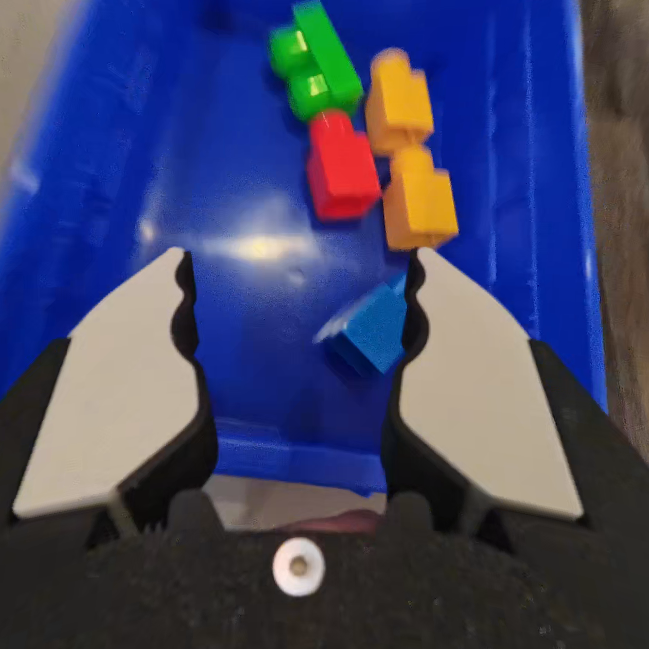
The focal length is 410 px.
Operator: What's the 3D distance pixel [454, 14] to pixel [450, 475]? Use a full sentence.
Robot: The direct distance between pixel [454, 14] and pixel [450, 475] works out to 29.7 cm.
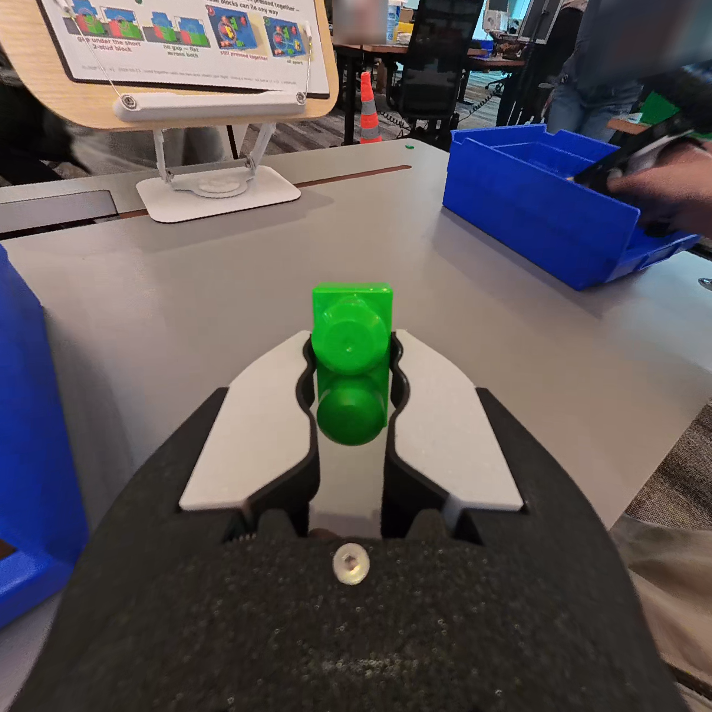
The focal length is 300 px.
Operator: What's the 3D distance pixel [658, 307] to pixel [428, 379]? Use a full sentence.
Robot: The direct distance between pixel [658, 307] and pixel [428, 379] works out to 43.0 cm.
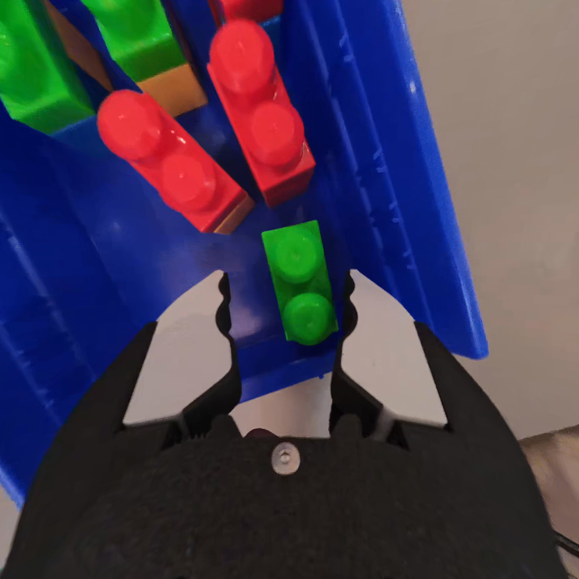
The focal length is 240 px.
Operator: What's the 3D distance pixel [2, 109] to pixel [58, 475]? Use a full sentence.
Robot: The direct distance between pixel [2, 109] and pixel [58, 475] works out to 23.0 cm.
